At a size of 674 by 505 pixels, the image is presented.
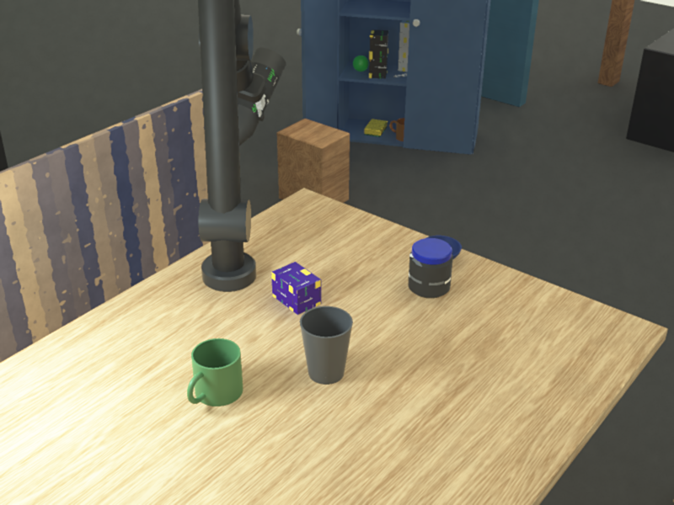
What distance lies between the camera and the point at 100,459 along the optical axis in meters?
1.362

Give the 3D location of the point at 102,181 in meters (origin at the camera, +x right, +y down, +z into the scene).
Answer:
(-0.539, -0.163, 2.022)

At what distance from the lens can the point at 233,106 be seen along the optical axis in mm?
1608

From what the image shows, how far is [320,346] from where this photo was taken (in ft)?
4.776

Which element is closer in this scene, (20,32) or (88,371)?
(88,371)

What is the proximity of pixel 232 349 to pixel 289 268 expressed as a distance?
27.4 cm

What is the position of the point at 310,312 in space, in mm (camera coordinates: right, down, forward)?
(-45, 103, 1508)

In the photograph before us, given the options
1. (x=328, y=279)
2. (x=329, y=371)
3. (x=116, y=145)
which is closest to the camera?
(x=329, y=371)

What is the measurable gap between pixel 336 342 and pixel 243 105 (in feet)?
2.249

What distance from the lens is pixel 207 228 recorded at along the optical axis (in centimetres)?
168.0

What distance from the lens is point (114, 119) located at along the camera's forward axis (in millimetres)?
3987

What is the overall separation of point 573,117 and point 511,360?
2.704m

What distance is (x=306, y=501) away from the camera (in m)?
1.295

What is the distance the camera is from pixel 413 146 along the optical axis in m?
3.732

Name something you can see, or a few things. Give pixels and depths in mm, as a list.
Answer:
- cup (326, 349): 1460 mm
- mug (216, 380): 1435 mm

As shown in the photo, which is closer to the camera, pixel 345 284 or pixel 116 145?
pixel 345 284

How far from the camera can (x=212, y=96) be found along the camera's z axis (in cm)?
158.8

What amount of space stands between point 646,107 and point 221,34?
8.707 feet
